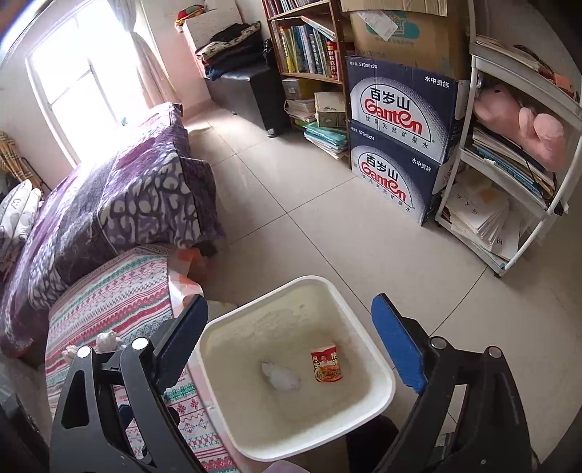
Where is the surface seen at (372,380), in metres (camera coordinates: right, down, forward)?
(0.125, 0.218, 0.276)

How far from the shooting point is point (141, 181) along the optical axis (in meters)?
0.467

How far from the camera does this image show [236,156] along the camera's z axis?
112.0 centimetres

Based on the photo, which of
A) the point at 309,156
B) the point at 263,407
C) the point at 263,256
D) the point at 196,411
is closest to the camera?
the point at 196,411

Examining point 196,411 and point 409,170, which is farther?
point 409,170

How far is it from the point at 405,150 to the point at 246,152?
838 mm

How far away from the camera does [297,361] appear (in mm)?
434

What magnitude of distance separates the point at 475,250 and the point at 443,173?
0.253 meters

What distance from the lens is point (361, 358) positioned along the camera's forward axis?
0.302 m

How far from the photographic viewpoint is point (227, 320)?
0.307 meters

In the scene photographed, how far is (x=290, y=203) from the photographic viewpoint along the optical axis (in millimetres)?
814

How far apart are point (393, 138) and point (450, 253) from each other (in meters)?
0.388

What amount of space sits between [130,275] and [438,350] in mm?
532

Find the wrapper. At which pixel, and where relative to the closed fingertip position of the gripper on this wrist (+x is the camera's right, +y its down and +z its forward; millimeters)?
(326, 363), offset (72, 224, 281)

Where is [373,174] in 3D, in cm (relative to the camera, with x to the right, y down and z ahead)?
(29.0, -22.2, 73.3)

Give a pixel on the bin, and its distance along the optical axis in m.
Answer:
(382, 367), 0.225 m

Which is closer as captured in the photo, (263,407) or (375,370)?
(375,370)

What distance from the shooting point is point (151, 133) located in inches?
28.78

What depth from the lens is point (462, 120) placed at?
36.2 centimetres
